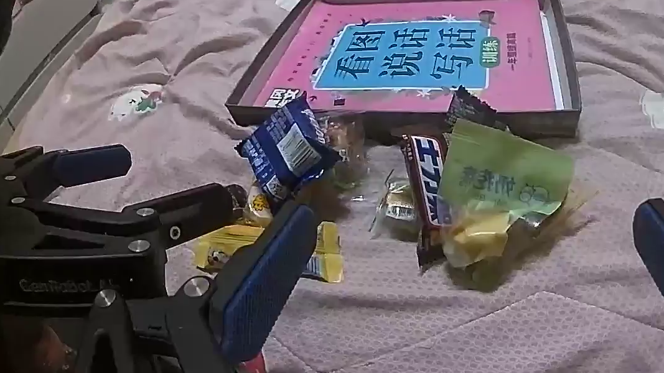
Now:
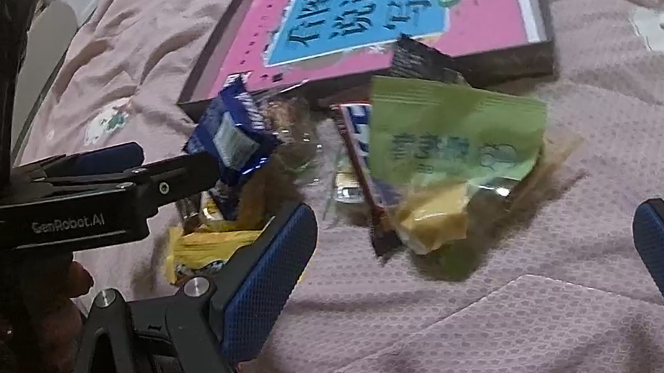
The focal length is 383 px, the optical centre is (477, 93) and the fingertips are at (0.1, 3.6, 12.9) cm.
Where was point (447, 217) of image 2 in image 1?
[494, 235]
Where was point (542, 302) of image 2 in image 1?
[554, 314]
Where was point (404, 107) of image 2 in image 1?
[472, 146]
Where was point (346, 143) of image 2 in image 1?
[410, 169]
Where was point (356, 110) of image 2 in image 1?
[423, 143]
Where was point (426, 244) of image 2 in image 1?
[471, 256]
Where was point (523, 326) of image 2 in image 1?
[537, 331]
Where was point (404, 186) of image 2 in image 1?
[461, 209]
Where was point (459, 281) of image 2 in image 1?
[488, 292]
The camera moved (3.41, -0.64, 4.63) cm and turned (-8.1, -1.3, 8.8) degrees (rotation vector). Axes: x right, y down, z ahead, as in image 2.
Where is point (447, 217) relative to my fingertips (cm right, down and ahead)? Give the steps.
In image 1: (494, 235)
Lens distortion: small
Without the rotation = (494, 235) rotated by (8.1, 1.3, -8.8) degrees = (519, 172)
Shift in x = 519 - 447 = 72 px
Pixels from centre = 519 - 477 = 42 px
Depth = (focal length · move right - pixels from centre · move ahead) / shift = (383 · 3.41 - 42 · 4.63) / 72 = (1306.03 - 194.46) / 72 = 1111.57 / 72 = 15.4 cm
Right of the camera ≈ -1.3 cm
Down from the camera ≈ 5.2 cm
From the fingertips = (right, down, depth) - fingertips = (-1.3, 5.2, 15.4) - (0.1, 3.6, 12.9) = (-1.4, 1.6, 2.5) cm
Is that point where the fingertips would close? no
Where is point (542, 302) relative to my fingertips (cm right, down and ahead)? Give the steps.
In image 1: (554, 314)
Lens distortion: too large to triangulate
Depth ≈ 15.1 cm
Right of the camera ≈ 2.9 cm
Down from the camera ≈ 9.4 cm
From the fingertips = (right, down, depth) - fingertips = (2.9, 9.4, 15.1) - (0.1, 3.6, 12.9) = (2.8, 5.8, 2.2) cm
Is that point where the fingertips would close? no
